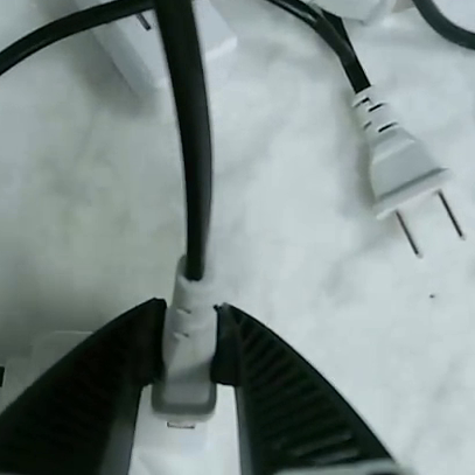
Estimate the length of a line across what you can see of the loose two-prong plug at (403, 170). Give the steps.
Physical size ≈ 1.6 cm
Edge pixels: (370, 179), (434, 162)
Size in the image = √((434 - 370)² + (179 - 162)²) = 66 px
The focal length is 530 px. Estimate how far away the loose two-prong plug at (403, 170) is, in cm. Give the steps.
Depth = focal length × physical size / size in the image = 530 × 1.6 / 66 = 12.8 cm
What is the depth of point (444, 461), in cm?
14.2
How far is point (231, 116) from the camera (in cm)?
14.7
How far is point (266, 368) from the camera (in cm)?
10.9
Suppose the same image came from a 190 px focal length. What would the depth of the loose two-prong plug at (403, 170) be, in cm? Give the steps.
Depth = focal length × physical size / size in the image = 190 × 1.6 / 66 = 4.6 cm
